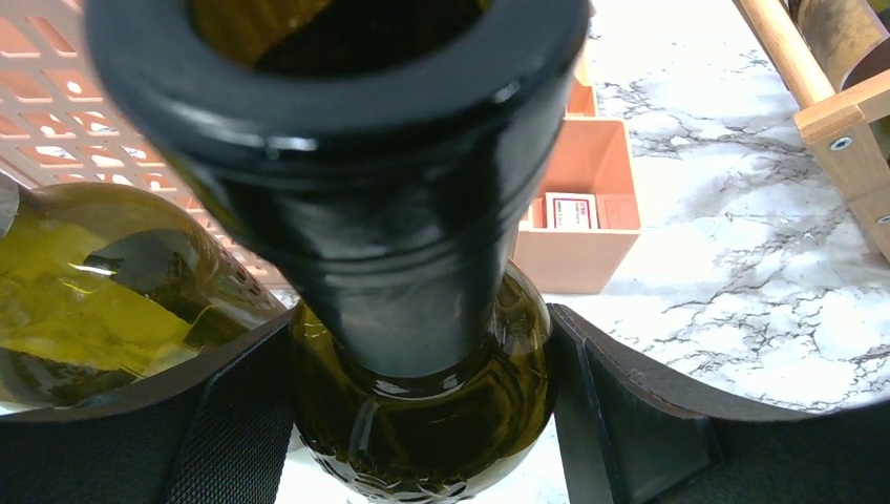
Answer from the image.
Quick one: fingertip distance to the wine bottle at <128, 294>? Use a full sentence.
The wine bottle at <128, 294> is located 8.7 cm from the end effector's fingertips.
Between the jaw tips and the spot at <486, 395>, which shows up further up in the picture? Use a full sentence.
The jaw tips are further up in the picture.
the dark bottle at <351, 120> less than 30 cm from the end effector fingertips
Yes
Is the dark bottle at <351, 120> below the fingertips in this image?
No.
